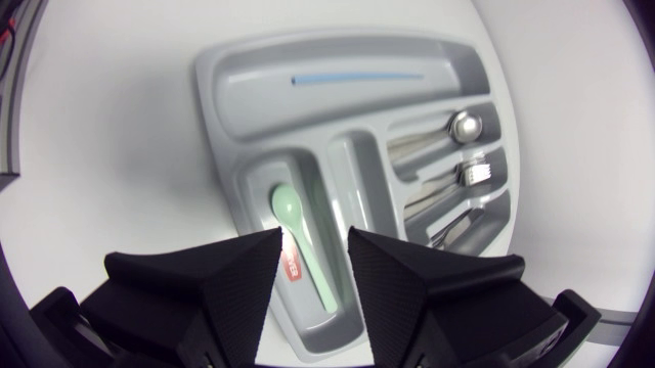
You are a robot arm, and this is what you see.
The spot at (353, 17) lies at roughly 228 millimeters from the camera.
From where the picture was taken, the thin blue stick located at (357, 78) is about 223 millimeters away.
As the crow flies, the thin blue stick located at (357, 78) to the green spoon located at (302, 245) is 172 millimeters.
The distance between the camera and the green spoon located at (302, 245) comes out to 193 millimeters.
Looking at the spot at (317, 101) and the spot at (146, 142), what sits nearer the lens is the spot at (146, 142).
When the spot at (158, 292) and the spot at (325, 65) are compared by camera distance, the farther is the spot at (325, 65).
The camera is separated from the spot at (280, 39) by 154 millimeters.
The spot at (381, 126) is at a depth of 177 millimeters.
